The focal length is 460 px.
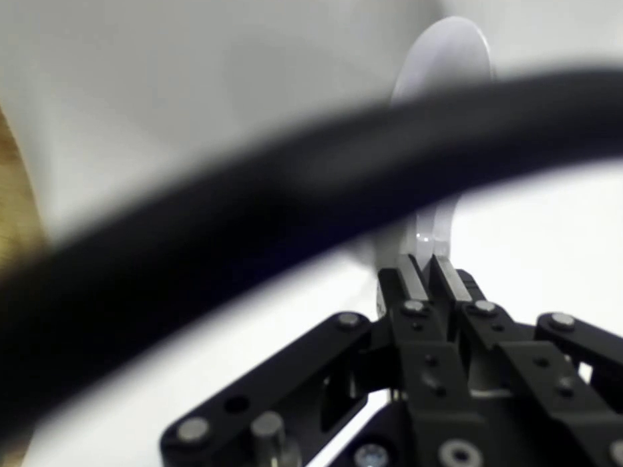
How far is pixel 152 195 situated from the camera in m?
0.15

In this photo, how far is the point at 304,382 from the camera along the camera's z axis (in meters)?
0.10

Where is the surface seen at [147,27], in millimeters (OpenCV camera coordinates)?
(-51, -64, 144)

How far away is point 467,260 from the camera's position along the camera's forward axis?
0.579 ft

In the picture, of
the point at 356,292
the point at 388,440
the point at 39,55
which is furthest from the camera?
the point at 356,292

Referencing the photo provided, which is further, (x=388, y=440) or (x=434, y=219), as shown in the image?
(x=434, y=219)

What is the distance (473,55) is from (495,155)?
1.42 inches

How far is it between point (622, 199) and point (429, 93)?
0.301 ft

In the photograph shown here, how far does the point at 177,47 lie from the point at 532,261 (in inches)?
6.01

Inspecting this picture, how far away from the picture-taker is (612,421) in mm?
75

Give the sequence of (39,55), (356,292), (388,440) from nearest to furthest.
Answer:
(388,440) → (39,55) → (356,292)

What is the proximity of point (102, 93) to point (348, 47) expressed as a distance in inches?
3.17

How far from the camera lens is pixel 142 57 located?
146 millimetres

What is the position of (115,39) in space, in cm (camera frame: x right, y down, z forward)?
(-6.1, -6.0, 14.4)

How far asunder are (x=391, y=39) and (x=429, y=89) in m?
0.02

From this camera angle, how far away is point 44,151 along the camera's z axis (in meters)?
0.15

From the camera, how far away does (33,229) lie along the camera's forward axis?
125mm

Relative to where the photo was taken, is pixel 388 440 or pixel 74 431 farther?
pixel 74 431

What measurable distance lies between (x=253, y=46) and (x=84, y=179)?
7.0 centimetres

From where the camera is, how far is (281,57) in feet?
0.49

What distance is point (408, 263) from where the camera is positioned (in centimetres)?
15.8

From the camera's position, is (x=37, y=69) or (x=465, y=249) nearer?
(x=37, y=69)

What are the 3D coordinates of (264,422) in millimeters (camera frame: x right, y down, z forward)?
(-8, 35, 85)
